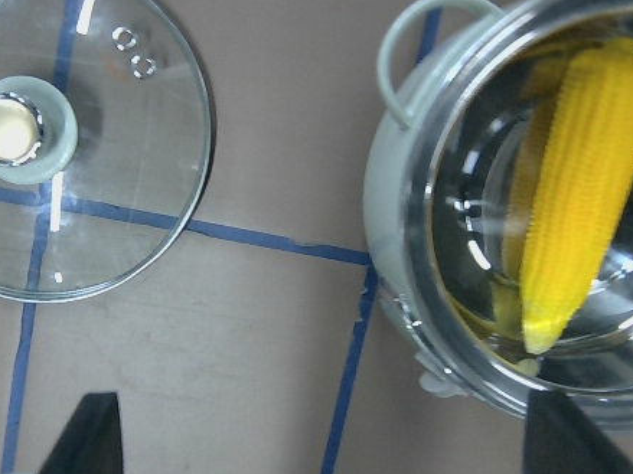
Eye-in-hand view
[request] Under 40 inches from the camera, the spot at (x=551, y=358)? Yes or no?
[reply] Yes
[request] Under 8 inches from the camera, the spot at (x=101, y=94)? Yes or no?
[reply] No
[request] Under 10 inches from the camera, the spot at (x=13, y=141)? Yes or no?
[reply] No
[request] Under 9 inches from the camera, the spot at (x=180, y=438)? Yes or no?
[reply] No
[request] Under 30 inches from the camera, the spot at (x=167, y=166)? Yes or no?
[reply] Yes
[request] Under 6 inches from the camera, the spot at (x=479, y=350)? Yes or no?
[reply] No
